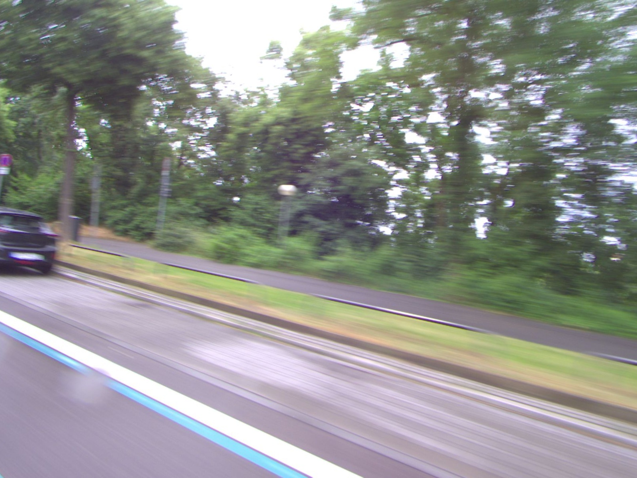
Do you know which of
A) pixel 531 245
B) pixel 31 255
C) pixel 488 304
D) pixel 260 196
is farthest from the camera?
pixel 260 196

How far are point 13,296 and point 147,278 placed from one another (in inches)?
102

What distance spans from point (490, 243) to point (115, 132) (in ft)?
74.7

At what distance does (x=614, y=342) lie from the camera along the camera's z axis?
8135 mm

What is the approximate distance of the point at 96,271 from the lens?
9742 mm

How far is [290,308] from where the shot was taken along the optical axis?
7535 millimetres

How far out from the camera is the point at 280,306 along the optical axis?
7.51 metres

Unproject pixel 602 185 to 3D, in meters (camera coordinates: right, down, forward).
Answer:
(12.17, -2.23, 16.71)

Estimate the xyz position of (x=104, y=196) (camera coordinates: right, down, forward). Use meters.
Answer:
(-12.33, -2.36, 22.88)

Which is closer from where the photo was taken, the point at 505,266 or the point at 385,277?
the point at 385,277

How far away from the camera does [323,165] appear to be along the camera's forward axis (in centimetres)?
2272

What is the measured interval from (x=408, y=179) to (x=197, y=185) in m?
18.0

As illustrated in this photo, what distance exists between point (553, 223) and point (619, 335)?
35.3ft

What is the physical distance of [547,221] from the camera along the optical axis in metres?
20.1

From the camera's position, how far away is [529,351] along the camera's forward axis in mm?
6182

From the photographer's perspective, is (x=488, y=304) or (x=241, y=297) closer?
(x=241, y=297)

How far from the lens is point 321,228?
20221 mm

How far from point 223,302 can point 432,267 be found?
1455 cm

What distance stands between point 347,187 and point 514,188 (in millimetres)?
9241

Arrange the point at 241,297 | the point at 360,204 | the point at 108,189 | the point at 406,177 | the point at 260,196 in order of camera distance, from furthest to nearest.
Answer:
the point at 406,177 → the point at 108,189 → the point at 260,196 → the point at 360,204 → the point at 241,297

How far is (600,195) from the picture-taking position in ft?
57.6

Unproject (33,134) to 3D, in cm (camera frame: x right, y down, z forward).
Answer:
(-1956, -689, 2753)
